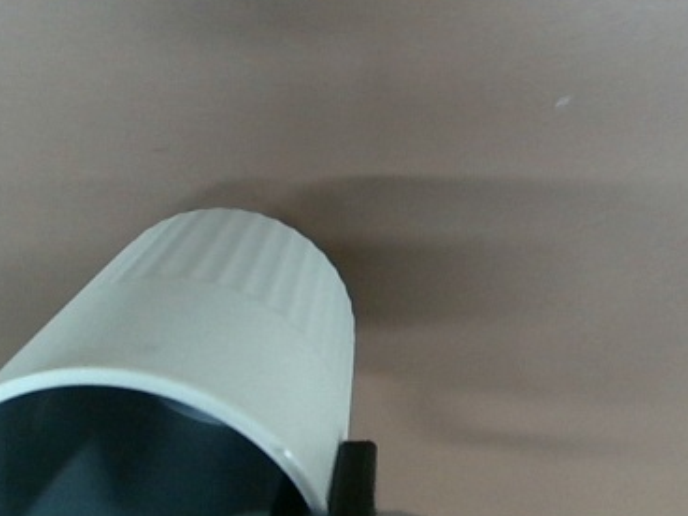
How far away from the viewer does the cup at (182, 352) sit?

It's 140 mm away.

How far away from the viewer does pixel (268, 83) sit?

It's 231 mm away.

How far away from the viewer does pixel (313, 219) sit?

It's 248 mm away.

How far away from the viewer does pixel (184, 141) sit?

It's 244 mm away.

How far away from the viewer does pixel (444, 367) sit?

It's 263 mm away.

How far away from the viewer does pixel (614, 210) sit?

It's 229 mm away.

